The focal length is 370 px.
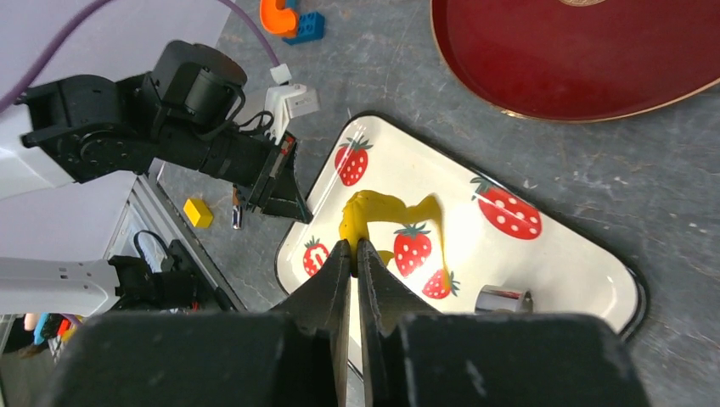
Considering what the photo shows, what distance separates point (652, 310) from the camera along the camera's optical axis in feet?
0.958

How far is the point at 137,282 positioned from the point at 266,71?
1.209ft

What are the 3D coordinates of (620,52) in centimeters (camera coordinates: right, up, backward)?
(22.8, 13.3, -31.6)

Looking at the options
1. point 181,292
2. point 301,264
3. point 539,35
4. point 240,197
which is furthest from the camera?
point 181,292

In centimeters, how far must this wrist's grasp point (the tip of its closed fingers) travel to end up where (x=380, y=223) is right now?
28.6

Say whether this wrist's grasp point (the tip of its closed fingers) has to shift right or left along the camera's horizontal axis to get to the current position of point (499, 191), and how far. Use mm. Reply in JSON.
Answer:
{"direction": "right", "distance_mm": 140}

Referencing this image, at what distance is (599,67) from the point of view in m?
0.324

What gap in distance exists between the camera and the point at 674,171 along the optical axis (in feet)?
0.957

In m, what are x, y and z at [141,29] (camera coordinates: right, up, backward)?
(-0.376, 0.305, -0.630)

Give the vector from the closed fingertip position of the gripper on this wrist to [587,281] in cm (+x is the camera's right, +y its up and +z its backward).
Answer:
(20.0, -5.0, -16.6)

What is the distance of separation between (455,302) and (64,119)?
0.384 m

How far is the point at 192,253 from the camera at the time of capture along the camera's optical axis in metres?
0.642

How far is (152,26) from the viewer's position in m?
0.640

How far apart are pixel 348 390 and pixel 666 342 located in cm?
31.8

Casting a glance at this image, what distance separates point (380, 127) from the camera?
443 millimetres

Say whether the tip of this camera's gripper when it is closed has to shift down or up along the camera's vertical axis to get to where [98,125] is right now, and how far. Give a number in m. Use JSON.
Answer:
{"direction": "up", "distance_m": 0.080}

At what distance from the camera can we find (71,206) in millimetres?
731

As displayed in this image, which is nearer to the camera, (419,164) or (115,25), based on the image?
(419,164)

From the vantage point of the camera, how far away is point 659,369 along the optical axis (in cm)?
28.7

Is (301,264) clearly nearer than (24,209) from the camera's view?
Yes

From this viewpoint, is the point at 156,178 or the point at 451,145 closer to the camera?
the point at 451,145

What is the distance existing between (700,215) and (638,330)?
0.101 m

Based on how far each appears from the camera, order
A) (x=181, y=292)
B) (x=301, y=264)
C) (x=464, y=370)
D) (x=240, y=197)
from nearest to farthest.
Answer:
(x=464, y=370), (x=240, y=197), (x=301, y=264), (x=181, y=292)

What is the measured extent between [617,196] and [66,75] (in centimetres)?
78.0

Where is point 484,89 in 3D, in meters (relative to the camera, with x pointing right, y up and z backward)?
(0.129, 0.118, -0.374)

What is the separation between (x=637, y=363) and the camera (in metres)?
0.295

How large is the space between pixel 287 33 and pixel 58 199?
566 mm
